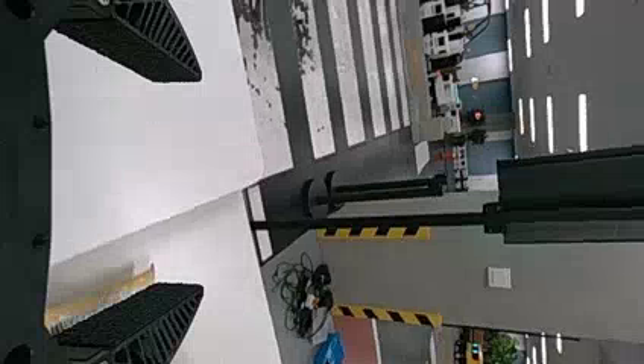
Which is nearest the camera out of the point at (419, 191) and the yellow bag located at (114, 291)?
the yellow bag located at (114, 291)
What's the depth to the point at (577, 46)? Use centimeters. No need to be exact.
510 cm
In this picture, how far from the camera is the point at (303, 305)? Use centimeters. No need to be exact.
210 cm
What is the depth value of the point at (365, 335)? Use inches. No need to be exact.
124 in
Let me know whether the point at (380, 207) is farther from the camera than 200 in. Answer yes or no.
no
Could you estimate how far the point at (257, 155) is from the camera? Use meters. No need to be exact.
0.58 m
